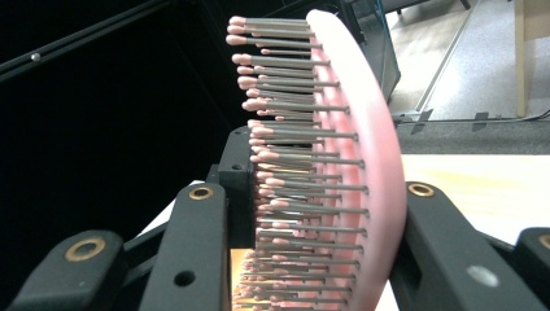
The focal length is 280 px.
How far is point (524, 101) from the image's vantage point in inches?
48.18

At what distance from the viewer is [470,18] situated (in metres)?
2.37

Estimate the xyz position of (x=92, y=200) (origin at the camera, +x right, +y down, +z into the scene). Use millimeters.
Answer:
(-664, 165, 1023)

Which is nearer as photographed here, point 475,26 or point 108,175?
point 108,175

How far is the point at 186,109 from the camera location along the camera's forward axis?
119.7 cm

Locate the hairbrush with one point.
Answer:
(349, 175)

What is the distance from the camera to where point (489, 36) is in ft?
6.47

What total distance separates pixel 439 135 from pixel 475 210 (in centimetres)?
134.9

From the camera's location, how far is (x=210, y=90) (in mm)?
1256

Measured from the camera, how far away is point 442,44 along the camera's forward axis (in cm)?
220.8

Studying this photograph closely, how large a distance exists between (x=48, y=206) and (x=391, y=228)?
1193mm

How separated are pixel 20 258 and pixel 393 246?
1248 millimetres

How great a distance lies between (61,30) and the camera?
870 mm

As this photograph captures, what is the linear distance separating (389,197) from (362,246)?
0.01 m

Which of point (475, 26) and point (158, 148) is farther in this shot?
point (475, 26)

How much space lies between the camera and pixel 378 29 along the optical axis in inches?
67.99

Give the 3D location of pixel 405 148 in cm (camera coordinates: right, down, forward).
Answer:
(67.2, -3.5, 144.7)

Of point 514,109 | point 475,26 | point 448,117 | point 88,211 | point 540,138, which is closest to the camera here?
point 88,211
